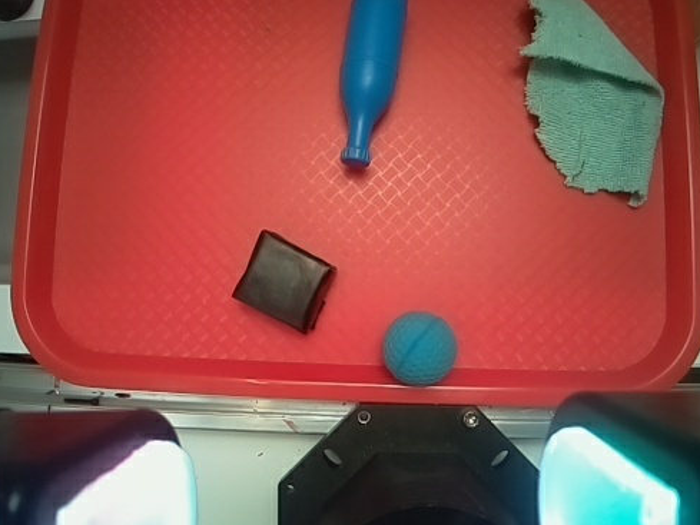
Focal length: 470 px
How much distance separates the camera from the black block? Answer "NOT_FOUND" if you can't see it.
Its depth is about 25.9 centimetres.
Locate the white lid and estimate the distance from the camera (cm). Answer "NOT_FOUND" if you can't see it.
NOT_FOUND
